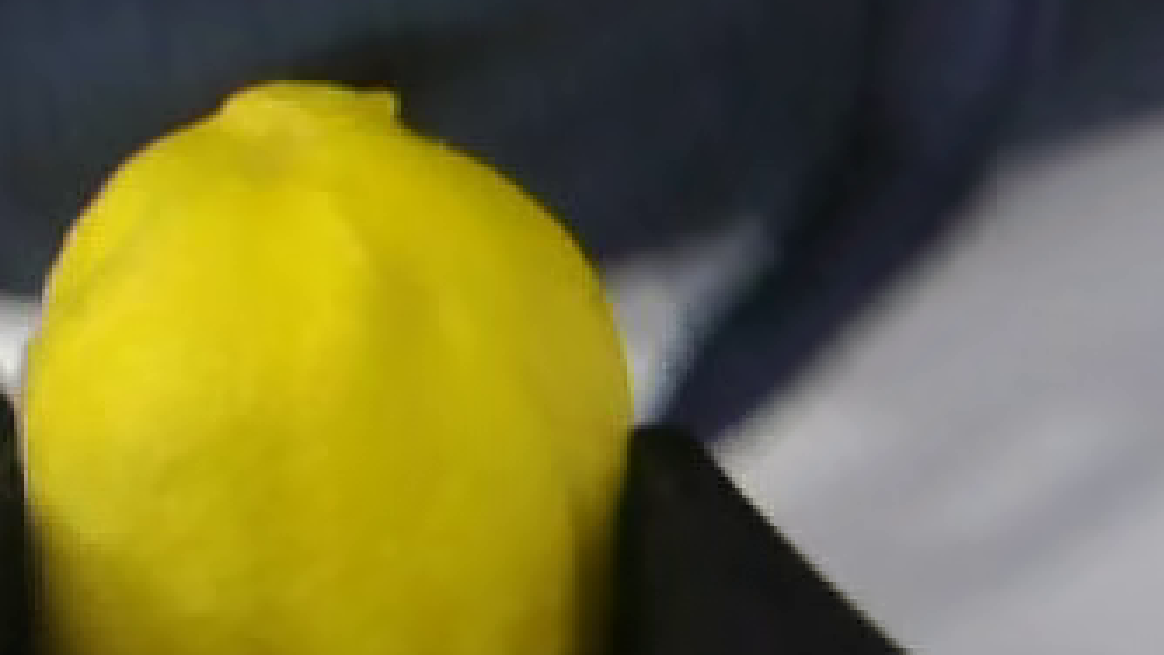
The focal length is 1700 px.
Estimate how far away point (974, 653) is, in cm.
27.3
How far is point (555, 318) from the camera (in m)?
0.111
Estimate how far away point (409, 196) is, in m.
0.109
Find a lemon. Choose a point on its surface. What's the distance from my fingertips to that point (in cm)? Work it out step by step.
Where the fingertips would meet: at (319, 543), depth ≈ 12.1 cm
Lemon: at (332, 378), depth ≈ 10.0 cm
Forward = object depth - fingertip depth = 10.0 - 12.1 = -2.1 cm
Right of the fingertips ≈ 0.1 cm
Down from the fingertips ≈ -1.4 cm
Distance = √(forward² + right² + down²) = √((-2.1)² + 0.1² + (-1.4)²) = 2.5 cm
